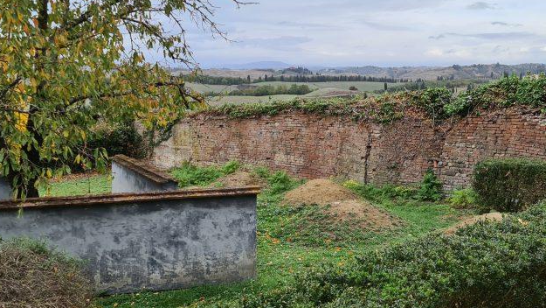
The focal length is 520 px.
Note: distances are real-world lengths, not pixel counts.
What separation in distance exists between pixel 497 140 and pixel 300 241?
6857 mm

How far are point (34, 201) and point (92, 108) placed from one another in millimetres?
1393

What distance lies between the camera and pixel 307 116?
17.0 m

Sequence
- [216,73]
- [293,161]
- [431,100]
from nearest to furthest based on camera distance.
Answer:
1. [431,100]
2. [293,161]
3. [216,73]

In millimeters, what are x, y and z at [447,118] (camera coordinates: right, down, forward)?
(4793, -970, 14062)

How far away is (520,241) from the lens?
11.6 feet

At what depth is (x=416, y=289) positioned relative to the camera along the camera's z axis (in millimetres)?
2890

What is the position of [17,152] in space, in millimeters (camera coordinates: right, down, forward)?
(-2827, -17, 6038)

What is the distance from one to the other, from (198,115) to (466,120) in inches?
423

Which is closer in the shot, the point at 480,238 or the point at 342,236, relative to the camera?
the point at 480,238

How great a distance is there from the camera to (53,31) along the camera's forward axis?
22.7ft

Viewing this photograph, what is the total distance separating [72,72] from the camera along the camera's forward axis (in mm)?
6184

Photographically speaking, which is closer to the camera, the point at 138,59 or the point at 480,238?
the point at 480,238

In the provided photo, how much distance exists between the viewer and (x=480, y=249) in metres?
3.43

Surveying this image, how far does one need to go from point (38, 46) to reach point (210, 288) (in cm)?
352

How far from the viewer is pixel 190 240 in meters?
6.69

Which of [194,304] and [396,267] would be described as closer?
[396,267]

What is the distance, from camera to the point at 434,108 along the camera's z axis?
14260 mm

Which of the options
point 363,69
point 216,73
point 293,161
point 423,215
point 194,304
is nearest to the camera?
point 194,304

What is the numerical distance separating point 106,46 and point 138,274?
3.04 metres

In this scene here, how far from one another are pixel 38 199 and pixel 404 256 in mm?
4473

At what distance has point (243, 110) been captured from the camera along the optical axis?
62.3 feet

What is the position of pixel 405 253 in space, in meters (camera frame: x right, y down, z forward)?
(0.91, 0.68, 3.56)
